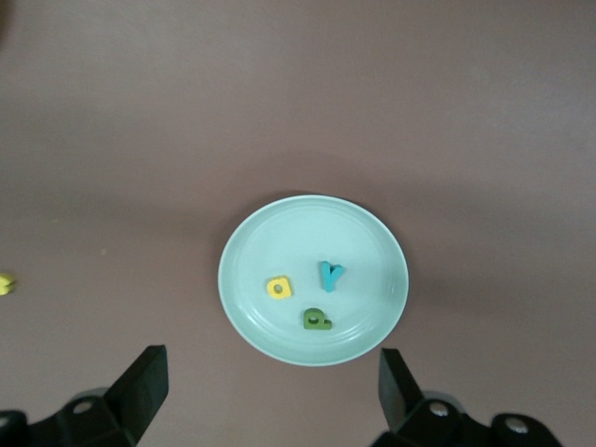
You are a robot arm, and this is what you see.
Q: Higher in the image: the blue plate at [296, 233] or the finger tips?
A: the blue plate at [296, 233]
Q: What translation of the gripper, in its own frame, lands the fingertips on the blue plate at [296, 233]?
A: right by 0.9 centimetres, up by 2.6 centimetres, forward by 22.1 centimetres
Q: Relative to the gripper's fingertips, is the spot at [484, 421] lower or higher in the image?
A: lower
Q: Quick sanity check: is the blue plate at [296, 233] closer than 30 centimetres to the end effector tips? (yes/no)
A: yes
